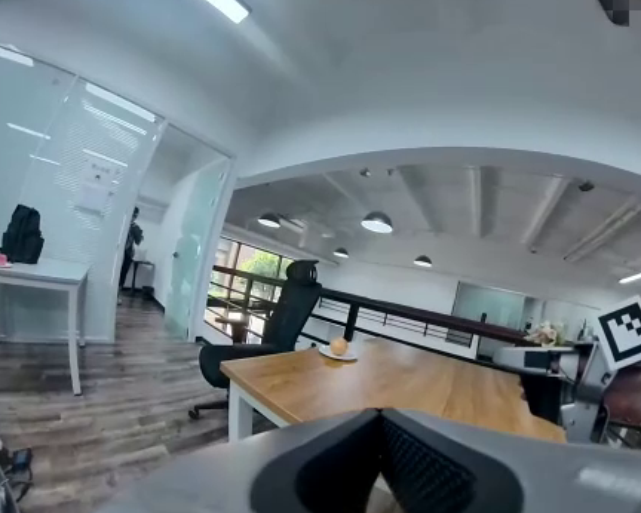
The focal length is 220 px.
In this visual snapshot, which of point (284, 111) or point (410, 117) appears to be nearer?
point (410, 117)

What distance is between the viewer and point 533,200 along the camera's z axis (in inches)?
124.47

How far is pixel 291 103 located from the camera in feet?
9.316

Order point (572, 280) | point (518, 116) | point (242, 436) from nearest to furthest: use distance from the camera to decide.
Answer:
point (242, 436) < point (518, 116) < point (572, 280)

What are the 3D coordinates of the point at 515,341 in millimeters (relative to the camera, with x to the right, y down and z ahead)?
(979, 410, 806)

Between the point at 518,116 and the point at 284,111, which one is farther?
the point at 284,111

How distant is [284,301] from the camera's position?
1.576m

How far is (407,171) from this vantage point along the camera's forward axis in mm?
3996

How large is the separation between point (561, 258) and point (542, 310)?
1.604 m

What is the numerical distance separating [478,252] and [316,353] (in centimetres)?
631.2

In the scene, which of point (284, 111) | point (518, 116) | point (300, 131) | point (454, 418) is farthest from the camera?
point (284, 111)

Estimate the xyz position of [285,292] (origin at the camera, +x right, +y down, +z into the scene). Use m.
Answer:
(-0.255, 0.258, 1.623)

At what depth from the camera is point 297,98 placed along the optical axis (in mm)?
2779

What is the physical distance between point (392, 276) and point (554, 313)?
4870 mm

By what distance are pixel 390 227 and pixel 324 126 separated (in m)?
1.788

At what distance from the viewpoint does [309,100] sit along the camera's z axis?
260.5 cm

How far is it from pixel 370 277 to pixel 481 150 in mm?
5983

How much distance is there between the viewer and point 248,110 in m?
2.846

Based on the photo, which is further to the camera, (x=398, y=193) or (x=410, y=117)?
(x=398, y=193)

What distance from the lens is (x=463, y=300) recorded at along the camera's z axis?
571.0cm

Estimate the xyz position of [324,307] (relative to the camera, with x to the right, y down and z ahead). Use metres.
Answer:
(0.102, 1.785, 7.739)

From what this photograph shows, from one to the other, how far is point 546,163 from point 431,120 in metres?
0.888

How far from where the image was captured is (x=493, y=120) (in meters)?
1.179
